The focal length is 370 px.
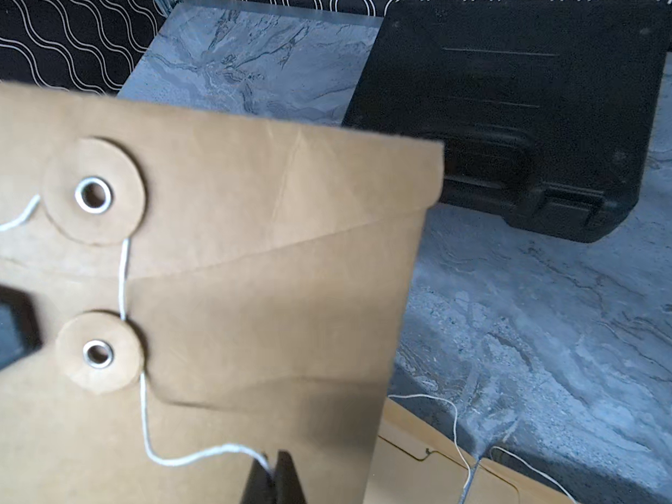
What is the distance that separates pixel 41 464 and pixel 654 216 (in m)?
0.445

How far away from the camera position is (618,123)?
1.046 feet

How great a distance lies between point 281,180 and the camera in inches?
3.55

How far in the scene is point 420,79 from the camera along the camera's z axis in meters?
0.369

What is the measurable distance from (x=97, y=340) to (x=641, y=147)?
37.1 centimetres

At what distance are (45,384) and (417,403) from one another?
29.1 centimetres

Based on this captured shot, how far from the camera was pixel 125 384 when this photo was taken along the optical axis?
0.091m

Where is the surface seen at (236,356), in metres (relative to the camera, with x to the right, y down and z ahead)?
(-0.028, 0.027, 0.097)

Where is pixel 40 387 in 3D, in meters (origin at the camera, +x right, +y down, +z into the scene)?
(-0.083, 0.036, 0.089)

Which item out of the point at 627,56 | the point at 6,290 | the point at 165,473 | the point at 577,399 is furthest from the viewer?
the point at 627,56

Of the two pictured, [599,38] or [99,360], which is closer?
[99,360]

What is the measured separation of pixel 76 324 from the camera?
0.281 feet

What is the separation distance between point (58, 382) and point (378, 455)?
0.904 ft

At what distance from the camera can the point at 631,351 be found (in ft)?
1.049

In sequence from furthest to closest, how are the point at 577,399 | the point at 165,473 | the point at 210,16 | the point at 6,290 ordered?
the point at 210,16
the point at 577,399
the point at 165,473
the point at 6,290

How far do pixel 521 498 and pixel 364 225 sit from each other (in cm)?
28.8

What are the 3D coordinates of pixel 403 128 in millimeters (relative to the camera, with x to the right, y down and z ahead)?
(57, -104, 352)

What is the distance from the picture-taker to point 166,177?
0.274ft

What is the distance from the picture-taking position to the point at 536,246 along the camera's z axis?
36.0 cm

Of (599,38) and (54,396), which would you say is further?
(599,38)

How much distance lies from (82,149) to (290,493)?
0.281 feet

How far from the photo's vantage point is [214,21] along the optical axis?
56.4cm

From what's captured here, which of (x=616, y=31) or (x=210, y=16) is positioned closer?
(x=616, y=31)
